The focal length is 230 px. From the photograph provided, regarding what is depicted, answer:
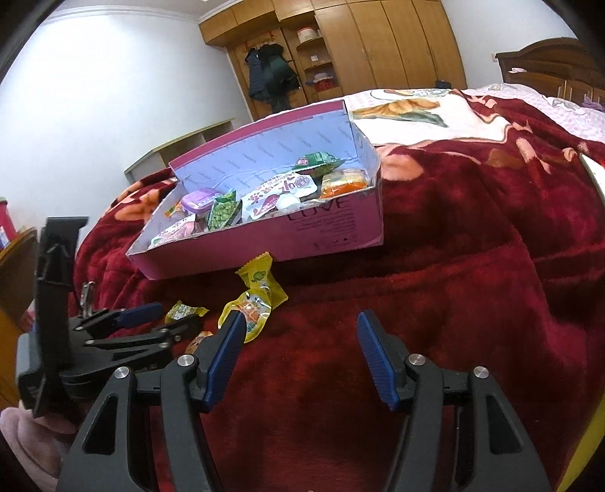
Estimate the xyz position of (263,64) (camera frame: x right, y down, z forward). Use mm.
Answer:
(-548, -2621, 2366)

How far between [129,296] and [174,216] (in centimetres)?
13.0

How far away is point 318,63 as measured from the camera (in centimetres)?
233.5

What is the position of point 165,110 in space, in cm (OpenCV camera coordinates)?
(-126.0, -131.7, 153.7)

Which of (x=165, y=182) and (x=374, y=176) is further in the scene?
(x=165, y=182)

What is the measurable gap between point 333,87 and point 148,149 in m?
2.243

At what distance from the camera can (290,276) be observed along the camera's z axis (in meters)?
0.198

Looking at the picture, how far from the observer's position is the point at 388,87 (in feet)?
6.752

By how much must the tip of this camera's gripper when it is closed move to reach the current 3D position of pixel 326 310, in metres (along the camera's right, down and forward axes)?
(0.016, 0.003, 0.034)

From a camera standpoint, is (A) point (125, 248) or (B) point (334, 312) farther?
(A) point (125, 248)

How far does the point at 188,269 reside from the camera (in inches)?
8.52

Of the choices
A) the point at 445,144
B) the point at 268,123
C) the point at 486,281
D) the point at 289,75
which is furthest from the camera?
the point at 289,75

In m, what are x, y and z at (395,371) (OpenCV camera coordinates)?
(0.031, 0.040, 0.067)

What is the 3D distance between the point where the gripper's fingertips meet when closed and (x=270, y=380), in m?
0.048

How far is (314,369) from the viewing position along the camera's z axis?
0.129m

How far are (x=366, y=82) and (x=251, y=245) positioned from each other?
2852mm

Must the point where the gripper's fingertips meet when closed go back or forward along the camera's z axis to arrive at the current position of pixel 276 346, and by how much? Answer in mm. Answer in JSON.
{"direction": "forward", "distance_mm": 23}

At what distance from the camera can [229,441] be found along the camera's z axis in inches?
3.82

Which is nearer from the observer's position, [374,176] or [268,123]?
[374,176]

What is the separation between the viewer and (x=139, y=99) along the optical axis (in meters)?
1.248

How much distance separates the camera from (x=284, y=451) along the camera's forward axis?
88mm

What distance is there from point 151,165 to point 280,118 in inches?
56.63

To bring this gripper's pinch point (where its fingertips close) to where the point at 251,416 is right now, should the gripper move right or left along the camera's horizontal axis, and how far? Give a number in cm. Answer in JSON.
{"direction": "left", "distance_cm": 3.2}

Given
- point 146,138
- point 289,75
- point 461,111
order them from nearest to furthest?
point 461,111
point 146,138
point 289,75

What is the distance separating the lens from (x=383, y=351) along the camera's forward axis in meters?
0.079

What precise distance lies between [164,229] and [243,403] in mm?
263

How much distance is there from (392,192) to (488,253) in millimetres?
118
